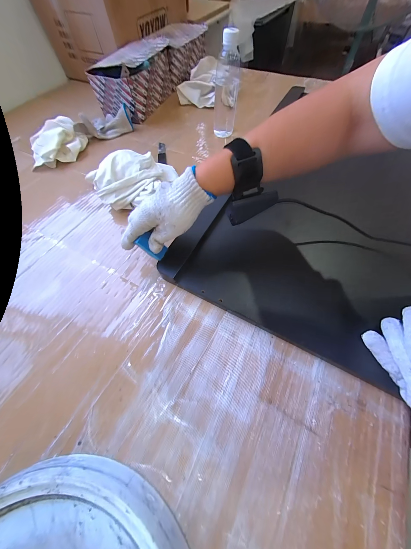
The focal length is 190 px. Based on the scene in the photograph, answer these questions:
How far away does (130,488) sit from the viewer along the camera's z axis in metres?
0.191

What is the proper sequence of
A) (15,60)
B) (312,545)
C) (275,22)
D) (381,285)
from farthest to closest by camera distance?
(275,22) > (15,60) > (381,285) > (312,545)

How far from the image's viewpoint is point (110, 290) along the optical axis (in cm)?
32.5

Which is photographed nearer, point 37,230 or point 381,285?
point 381,285

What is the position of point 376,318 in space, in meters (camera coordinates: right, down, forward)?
(0.252, 0.064, 0.281)

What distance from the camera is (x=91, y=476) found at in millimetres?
193

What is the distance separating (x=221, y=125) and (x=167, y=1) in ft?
2.136

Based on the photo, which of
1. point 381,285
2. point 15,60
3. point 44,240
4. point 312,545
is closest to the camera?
point 312,545

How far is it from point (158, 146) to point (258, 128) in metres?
0.418

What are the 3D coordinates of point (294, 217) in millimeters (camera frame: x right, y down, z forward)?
(169, -108, 363)

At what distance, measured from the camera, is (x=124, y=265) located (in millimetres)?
349

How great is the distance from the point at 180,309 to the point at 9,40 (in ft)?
4.133

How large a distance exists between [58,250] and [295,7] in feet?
7.974

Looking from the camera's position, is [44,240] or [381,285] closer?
[381,285]

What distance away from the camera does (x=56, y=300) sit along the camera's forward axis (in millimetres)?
319

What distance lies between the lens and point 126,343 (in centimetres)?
28.0

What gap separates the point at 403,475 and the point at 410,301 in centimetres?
21.8

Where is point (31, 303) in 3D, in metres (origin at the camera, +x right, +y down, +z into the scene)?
(-0.289, 0.048, 0.317)

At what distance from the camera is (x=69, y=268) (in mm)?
347

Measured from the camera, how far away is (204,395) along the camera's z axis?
0.812ft

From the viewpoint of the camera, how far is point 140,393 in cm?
25.0

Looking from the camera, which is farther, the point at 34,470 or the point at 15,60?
the point at 15,60

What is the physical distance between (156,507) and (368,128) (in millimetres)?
447
